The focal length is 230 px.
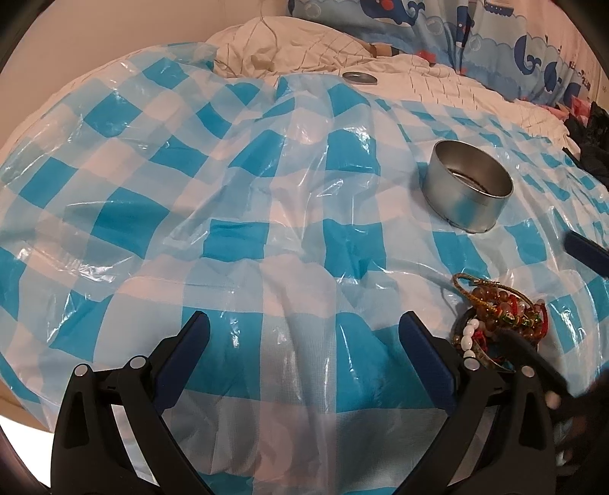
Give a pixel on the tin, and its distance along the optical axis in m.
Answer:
[468, 190], 0.162 m

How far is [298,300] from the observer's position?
13.7 cm

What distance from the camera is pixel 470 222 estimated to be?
0.181 meters

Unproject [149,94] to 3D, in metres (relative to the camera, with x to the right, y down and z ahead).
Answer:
(-0.190, -0.191, 0.197)

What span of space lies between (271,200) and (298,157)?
5.5cm

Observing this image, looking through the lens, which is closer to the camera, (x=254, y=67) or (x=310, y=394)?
(x=310, y=394)

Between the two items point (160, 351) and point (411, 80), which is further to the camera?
point (411, 80)

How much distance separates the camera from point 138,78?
183 mm

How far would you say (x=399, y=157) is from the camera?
0.233 m

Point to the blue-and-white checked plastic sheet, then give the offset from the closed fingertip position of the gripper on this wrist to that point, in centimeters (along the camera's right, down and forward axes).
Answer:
(244,197), offset (-5.5, -8.3, 8.4)

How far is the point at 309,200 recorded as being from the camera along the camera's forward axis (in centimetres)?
20.9

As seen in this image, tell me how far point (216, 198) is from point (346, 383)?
0.587ft

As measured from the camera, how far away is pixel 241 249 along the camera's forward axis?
18.5 centimetres

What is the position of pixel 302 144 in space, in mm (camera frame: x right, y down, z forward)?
(1, -109, 230)

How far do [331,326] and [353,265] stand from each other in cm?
6.5

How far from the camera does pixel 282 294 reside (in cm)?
14.4

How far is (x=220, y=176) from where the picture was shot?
0.681 ft

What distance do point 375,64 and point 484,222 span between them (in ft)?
2.365

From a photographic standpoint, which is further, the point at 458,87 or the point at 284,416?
the point at 458,87
